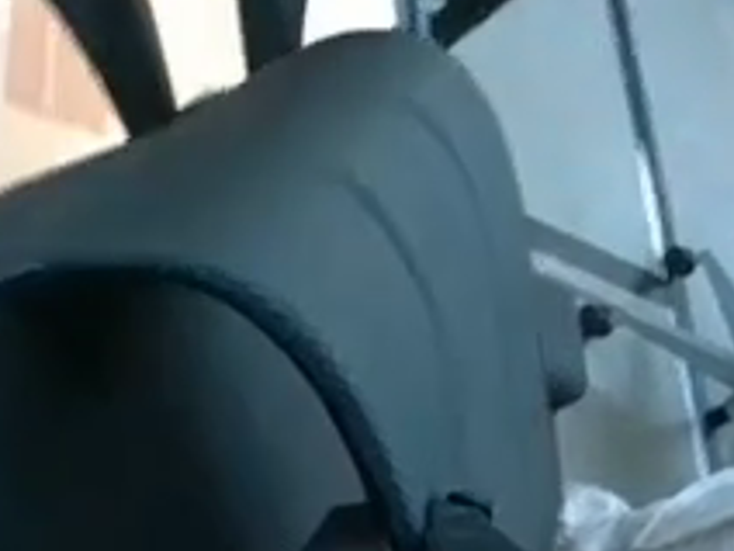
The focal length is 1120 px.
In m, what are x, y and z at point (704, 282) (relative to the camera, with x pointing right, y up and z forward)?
(0.679, -0.018, 2.329)

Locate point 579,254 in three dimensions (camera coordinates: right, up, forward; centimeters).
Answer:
(39.7, 3.5, 216.3)

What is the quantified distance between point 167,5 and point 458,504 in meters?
0.352

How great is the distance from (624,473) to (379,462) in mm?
1937

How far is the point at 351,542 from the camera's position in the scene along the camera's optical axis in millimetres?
95

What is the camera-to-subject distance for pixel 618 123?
248.3cm

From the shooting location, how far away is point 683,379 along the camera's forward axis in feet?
7.261

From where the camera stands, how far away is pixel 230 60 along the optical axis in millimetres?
436

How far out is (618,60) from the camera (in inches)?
103.00

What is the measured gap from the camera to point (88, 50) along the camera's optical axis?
0.193 metres

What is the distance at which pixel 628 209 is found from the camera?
7.718 ft

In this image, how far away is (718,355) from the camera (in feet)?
6.912

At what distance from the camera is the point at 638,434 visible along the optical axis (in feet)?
6.678

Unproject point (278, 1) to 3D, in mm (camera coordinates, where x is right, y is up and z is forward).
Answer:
(-16, 46, 195)
